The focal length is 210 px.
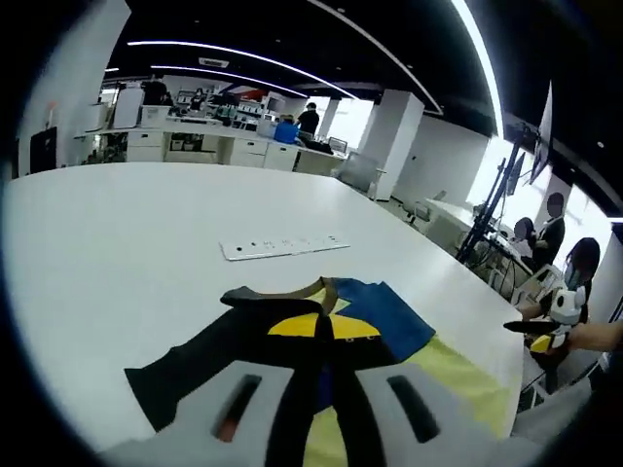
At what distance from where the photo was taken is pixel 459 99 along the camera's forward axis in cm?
277.2

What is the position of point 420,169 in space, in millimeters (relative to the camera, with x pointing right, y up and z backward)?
(2433, 1431, -4497)

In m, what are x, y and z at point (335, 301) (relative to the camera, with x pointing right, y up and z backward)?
(0.022, -0.114, -0.306)

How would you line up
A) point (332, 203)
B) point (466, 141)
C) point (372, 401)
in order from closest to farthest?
point (372, 401), point (332, 203), point (466, 141)

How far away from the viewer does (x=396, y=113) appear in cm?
360.8

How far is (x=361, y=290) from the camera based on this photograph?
1.139 ft

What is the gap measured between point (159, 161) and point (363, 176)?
98.14 inches

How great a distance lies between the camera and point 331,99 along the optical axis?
572.9 centimetres

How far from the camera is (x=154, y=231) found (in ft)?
0.963

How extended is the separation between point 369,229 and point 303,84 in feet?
22.390

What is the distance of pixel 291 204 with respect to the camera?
0.607 meters

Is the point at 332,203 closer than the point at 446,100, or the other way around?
the point at 332,203

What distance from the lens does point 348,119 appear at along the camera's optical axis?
5322 millimetres

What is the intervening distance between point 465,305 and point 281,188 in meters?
0.689

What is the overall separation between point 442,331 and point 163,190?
2.407 feet

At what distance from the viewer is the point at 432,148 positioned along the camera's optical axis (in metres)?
4.211

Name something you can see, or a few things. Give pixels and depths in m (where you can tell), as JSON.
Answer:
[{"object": "white power strip", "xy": [281, 247], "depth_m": 0.397}, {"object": "white tabletop", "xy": [145, 233], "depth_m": 0.276}, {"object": "garment", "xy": [321, 340]}]

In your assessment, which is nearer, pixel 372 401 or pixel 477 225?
pixel 372 401
